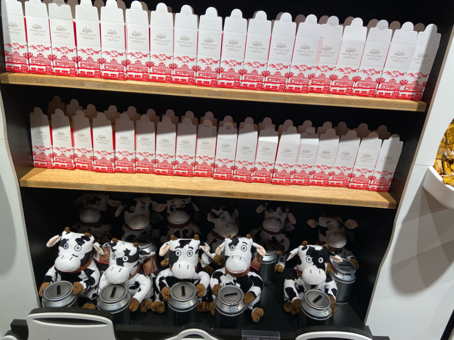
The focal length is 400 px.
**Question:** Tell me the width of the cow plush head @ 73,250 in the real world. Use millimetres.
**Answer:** 120 mm.

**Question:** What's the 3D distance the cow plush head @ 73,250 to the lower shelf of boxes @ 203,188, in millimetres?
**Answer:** 405 mm.

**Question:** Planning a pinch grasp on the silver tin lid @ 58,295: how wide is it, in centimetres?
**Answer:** 8.3 cm.

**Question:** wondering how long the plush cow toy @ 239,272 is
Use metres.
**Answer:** 0.248 m.

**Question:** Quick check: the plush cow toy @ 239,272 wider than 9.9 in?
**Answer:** No.

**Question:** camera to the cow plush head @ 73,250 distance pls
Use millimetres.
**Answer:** 1122 mm.

